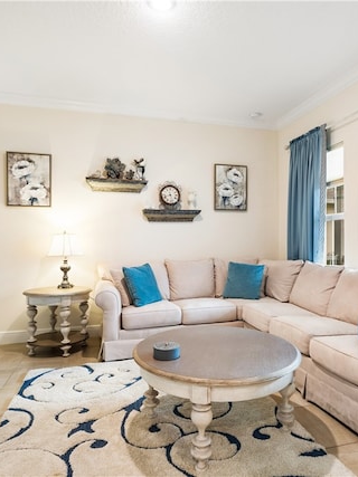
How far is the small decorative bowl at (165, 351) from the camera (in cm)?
194.8
